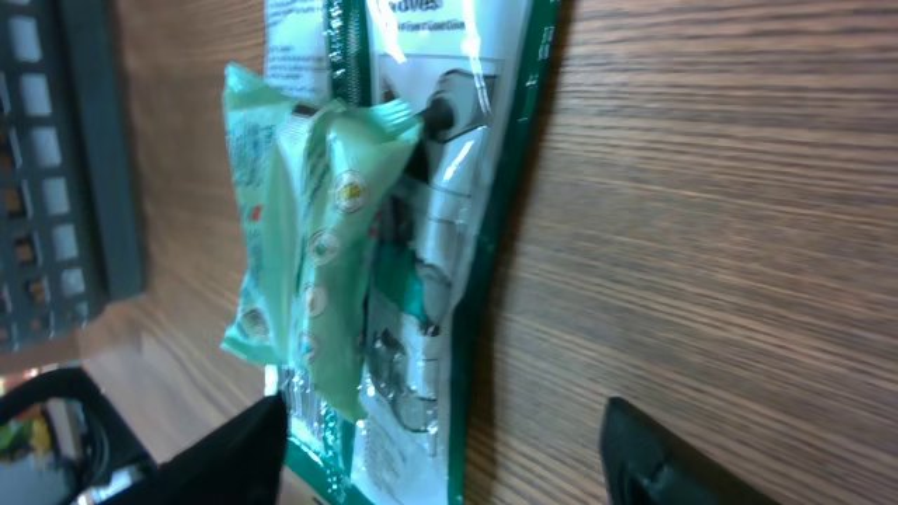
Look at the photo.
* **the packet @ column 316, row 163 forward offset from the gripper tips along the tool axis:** 6.5 centimeters
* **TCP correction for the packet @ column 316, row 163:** 3.9 centimeters left and 3.8 centimeters up
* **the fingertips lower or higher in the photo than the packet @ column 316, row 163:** lower
